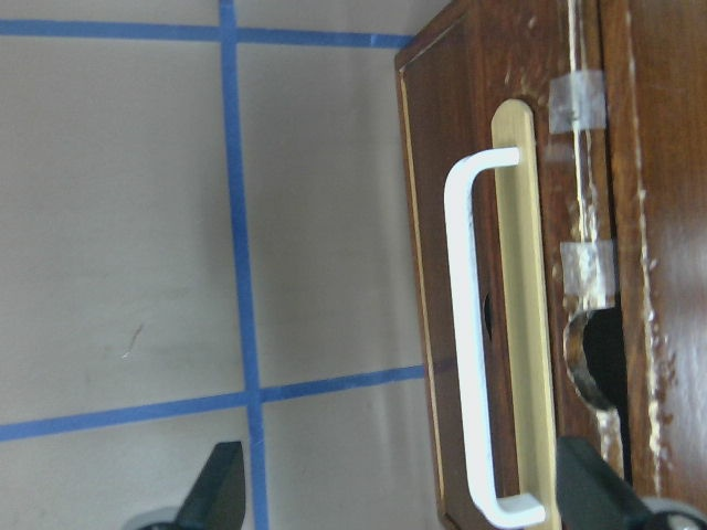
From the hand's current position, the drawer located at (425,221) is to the right.
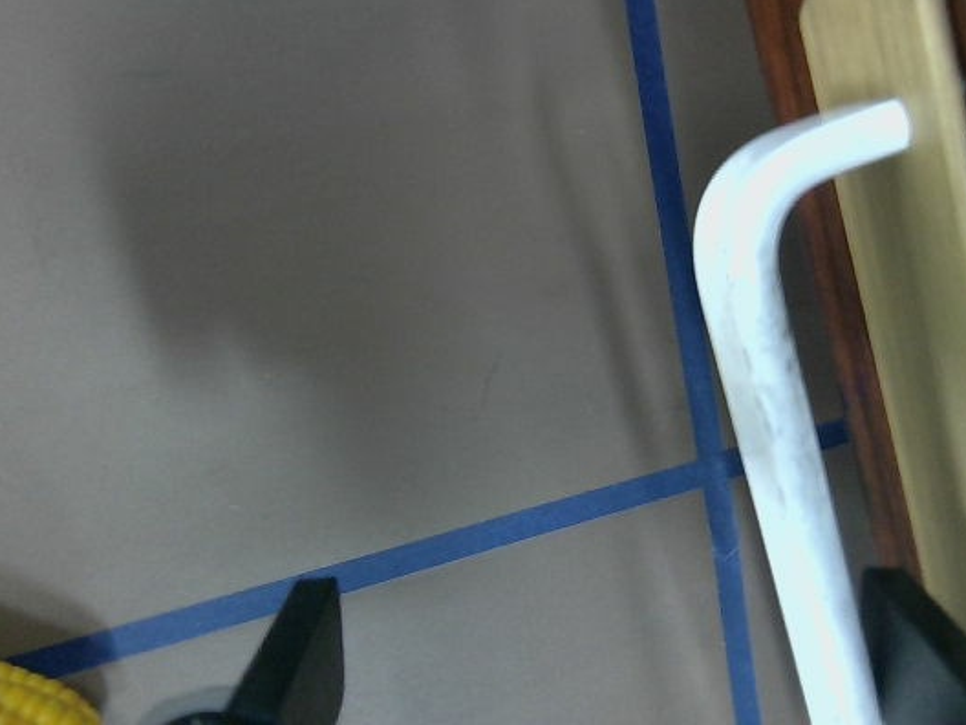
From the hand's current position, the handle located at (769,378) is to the right.
